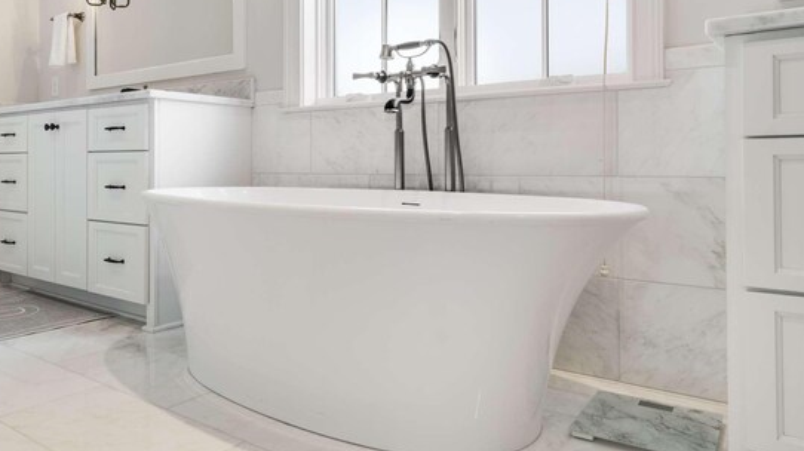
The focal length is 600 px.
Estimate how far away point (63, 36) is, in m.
3.611
